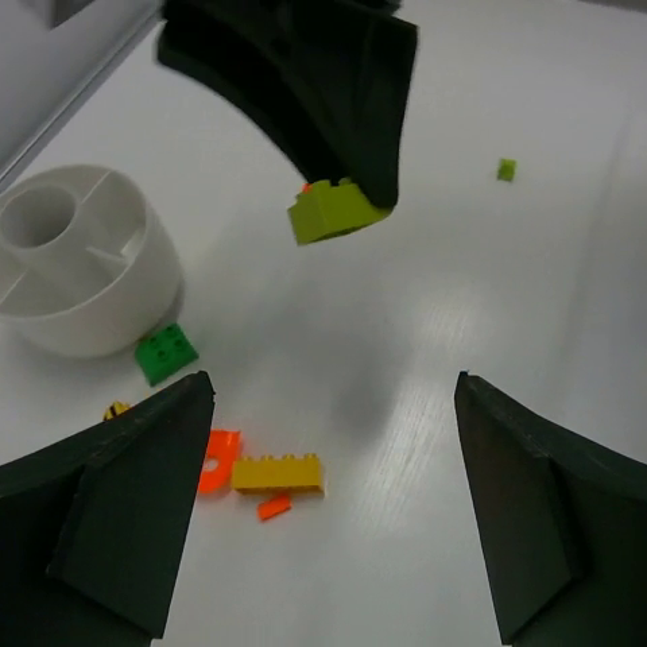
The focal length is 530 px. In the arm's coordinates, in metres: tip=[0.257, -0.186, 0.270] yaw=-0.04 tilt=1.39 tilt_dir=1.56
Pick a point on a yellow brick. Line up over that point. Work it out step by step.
Yellow brick: pixel (264, 475)
Spot straight below the gripper: (393, 530)
Error right in the picture ≈ -0.087 m
Error up in the picture ≈ 0.035 m
Picture right, in the arm's axes = (cos(yaw), sin(yaw)) = (cos(-0.04), sin(-0.04)) = (0.999, -0.040)
Picture up, in the arm's axes = (-sin(yaw), cos(yaw)) = (0.040, 0.999)
Move = error right · picture right + error up · picture up = -0.087 · (0.999, -0.040) + 0.035 · (0.040, 0.999) = (-0.086, 0.038) m
Target = tip + move = (0.257, -0.186) + (-0.086, 0.038) = (0.171, -0.148) m
Length of the move = √((-0.086)² + 0.038²) = 0.094 m
Lined up already (within 0.02 m)? 0.094 ≥ 0.02, so no
